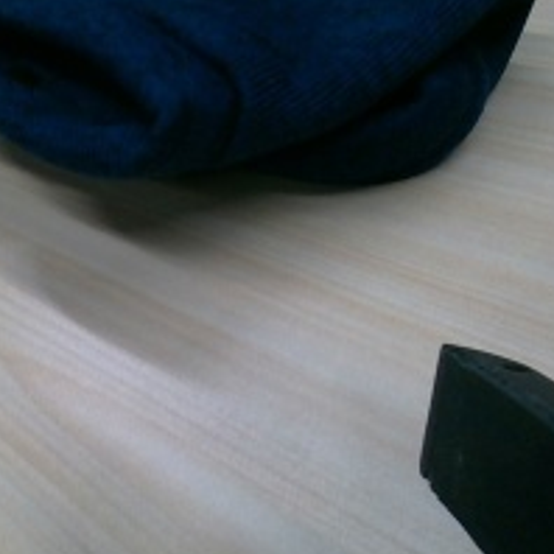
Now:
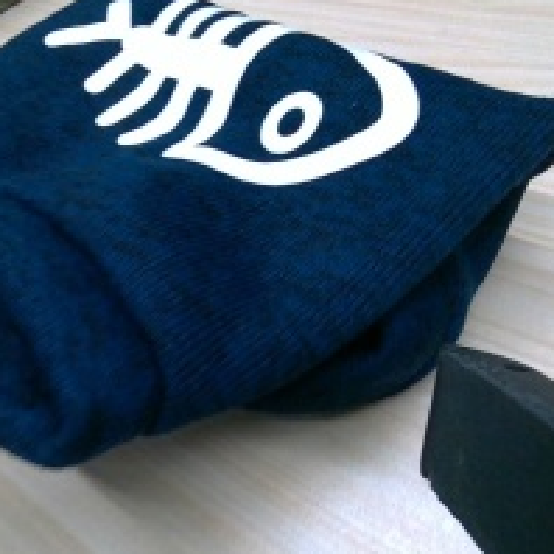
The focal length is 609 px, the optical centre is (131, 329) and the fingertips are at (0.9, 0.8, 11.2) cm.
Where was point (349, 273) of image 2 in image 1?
[393, 27]
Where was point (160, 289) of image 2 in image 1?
[231, 30]
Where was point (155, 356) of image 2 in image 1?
[230, 76]
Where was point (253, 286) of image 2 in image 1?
[308, 42]
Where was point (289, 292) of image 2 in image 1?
[340, 46]
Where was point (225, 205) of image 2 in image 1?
out of view
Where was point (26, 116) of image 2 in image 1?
out of view
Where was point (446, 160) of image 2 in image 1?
out of view
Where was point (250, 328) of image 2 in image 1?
[309, 67]
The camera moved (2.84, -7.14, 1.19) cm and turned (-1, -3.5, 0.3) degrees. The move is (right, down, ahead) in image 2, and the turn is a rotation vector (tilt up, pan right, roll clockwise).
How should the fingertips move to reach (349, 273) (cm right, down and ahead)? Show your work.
Match in image 1: (393, 27)
Lens distortion: small
With the camera's turn undone = (393, 27) rotated by (1, 3.5, -0.3) degrees = (439, 3)
Parallax in y = 3 − 273 = -270 px
Pixels from centre = 3 − 329 = -326 px
Depth = (focal length × move down − pixels from centre × move ahead) / parallax = (609 × (-7.14) − (-326) × 1.19) / (-270) = (-4348.26 − (-387.94)) / (-270) = -3960.32 / (-270) = 14.7 cm
Right of the camera = (x − centre x) × depth / focal length = (349 − 131) × 14.7 / 609 = 5.3 cm
Down from the camera = (y − centre y) × depth / focal length = (273 − 329) × 14.7 / 609 = -1.4 cm
Offset = (right, down, depth) − fingertips = (5.3, -1.4, 14.7) − (0.9, 0.8, 11.2) = (4.4, -2.2, 3.5) cm
Is that point where the fingertips would close? no
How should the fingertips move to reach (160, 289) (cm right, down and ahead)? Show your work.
Match in image 1: (231, 30)
Lens distortion: small
With the camera's turn undone = (231, 30) rotated by (1, 3.5, -0.3) degrees = (269, 12)
Parallax in y = 12 − 289 = -277 px
Pixels from centre = 12 − 329 = -317 px
Depth = (focal length × move down − pixels from centre × move ahead) / parallax = (609 × (-7.14) − (-317) × 1.19) / (-277) = (-4348.26 − (-377.23)) / (-277) = -3971.03 / (-277) = 14.3 cm
Right of the camera = (x − centre x) × depth / focal length = (160 − 131) × 14.3 / 609 = 0.7 cm
Down from the camera = (y − centre y) × depth / focal length = (289 − 329) × 14.3 / 609 = -0.9 cm
Offset = (right, down, depth) − fingertips = (0.7, -0.9, 14.3) − (0.9, 0.8, 11.2) = (-0.2, -1.7, 3.1) cm
Is that point where the fingertips would close? no
